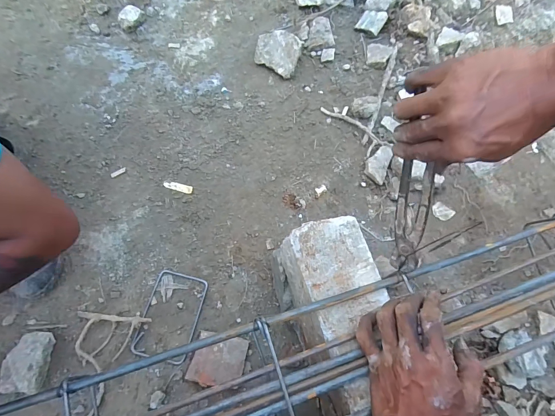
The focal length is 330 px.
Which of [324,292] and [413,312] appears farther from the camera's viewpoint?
[324,292]

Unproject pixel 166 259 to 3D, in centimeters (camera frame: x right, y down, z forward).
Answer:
(-20.8, 9.7, 60.8)

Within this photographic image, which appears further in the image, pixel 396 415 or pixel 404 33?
pixel 404 33

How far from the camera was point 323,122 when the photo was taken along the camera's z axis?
2.459 ft

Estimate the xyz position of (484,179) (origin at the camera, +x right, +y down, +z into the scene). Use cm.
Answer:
(43.2, -5.9, 69.6)

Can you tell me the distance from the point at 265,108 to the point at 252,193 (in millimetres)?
212

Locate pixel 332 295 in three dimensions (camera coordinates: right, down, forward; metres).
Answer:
(0.069, 0.112, 0.418)

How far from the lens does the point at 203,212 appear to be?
64.8 centimetres

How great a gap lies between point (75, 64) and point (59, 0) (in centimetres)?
22.9

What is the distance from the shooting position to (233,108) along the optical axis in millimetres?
742

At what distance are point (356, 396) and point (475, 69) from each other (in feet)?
1.165

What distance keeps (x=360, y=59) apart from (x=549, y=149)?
46.3cm

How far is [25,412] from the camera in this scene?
0.483 m

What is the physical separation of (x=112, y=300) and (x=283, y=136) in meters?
0.470

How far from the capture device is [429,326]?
0.342 metres

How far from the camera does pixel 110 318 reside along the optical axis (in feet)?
1.821

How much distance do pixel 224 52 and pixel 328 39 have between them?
26.0 centimetres

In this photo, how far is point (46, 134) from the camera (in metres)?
0.678

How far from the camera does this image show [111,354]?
1.767 ft

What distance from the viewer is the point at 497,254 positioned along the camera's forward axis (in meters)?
0.644

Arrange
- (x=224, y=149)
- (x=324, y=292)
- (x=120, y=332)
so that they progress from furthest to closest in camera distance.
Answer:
(x=224, y=149), (x=120, y=332), (x=324, y=292)

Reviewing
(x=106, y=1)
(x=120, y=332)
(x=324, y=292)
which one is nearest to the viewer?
(x=324, y=292)

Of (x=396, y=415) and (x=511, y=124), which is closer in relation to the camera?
(x=511, y=124)
